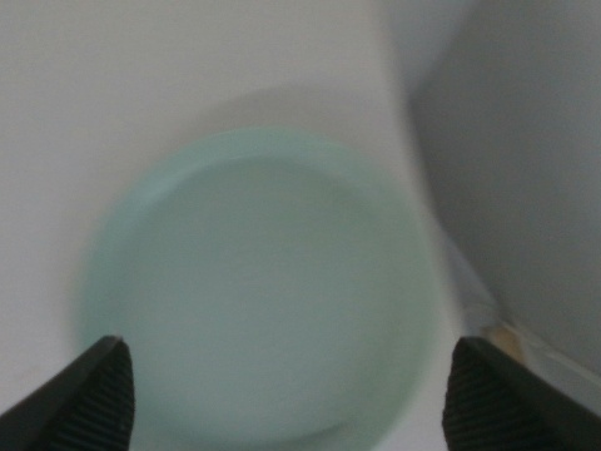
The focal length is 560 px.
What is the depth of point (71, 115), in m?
0.331
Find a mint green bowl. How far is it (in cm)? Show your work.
Pixel: (261, 283)
Opposite edges: (82, 290), (435, 287)
Size in the image = √((435 - 82)² + (290 - 287)²) = 353 px
Actual size ≈ 19.1 cm
Distance = focal length × actual size / size in the image = 560 × 19.1 / 353 = 30.3 cm
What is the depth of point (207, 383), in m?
0.304
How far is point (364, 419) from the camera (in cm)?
29.2
